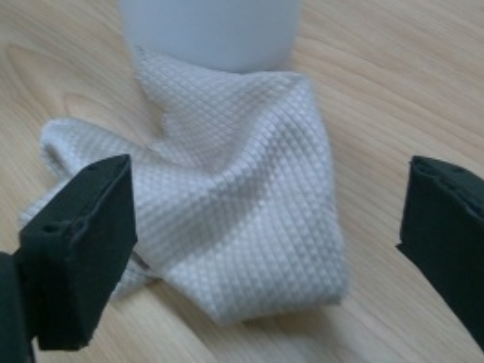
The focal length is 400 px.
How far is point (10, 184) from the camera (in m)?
0.170
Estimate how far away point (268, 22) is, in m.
0.162
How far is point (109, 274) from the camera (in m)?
0.078
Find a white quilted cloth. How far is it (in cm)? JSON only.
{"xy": [241, 239], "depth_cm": 12.7}
